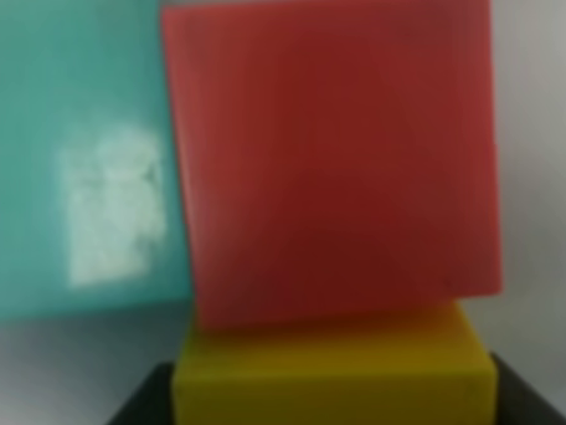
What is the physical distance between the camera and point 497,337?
0.137 meters

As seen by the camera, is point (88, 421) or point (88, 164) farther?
point (88, 421)

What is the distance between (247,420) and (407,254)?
0.029 metres

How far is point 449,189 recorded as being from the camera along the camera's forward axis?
0.306ft

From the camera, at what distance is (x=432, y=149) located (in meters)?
0.092

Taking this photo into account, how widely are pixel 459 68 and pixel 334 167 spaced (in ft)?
0.064

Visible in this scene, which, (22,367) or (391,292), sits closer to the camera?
(391,292)

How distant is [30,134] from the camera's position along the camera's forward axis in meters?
0.100

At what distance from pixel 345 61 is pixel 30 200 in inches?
1.81

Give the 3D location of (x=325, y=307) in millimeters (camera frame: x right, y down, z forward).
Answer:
(6, 12, 96)

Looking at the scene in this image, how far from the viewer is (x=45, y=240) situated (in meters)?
0.102

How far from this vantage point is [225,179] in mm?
93

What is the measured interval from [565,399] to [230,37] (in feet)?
0.309

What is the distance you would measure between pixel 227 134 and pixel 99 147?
0.76 inches

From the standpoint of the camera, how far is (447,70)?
9.2 cm

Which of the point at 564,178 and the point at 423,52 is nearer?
the point at 423,52

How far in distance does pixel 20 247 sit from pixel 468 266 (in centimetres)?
6.0

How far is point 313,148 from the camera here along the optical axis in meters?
0.092

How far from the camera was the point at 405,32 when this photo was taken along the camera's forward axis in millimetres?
91

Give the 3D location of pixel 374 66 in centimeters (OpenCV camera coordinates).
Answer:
(1.1, -1.8, 9.2)

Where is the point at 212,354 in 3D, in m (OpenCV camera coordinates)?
(-0.009, 0.019, 0.098)
